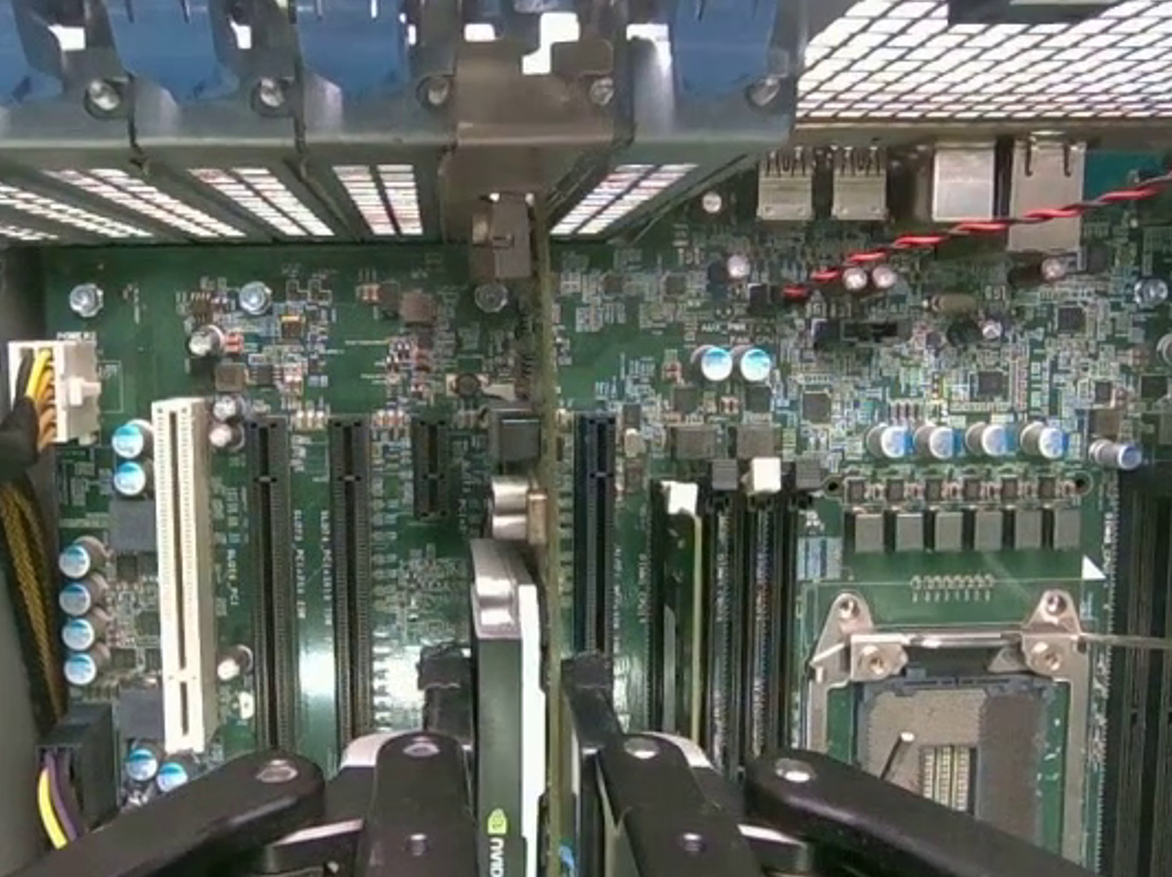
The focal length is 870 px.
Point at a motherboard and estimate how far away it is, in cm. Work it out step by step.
Position in the image: (836, 530)
Opposite edges: (60, 507), (1117, 535)
Apparent size = sqrt((1117 - 60)^2 + (535 - 507)^2) = 1057 px
Real size ≈ 27.4 cm
Depth = focal length * real size / apparent size = 870 * 27.4 / 1057 = 22.6 cm
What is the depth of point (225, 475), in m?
0.217
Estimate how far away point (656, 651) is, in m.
0.223
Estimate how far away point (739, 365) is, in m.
0.216
